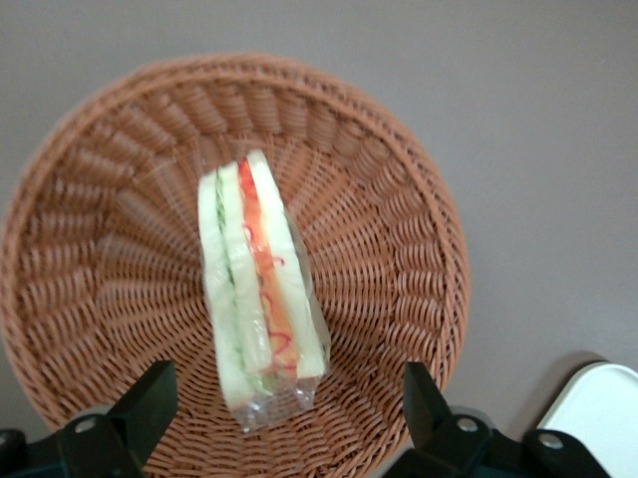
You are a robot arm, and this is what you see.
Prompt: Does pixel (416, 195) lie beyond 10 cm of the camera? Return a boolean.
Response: true

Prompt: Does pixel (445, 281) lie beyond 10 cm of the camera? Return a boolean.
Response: true

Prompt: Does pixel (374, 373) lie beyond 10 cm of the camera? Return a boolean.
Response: true

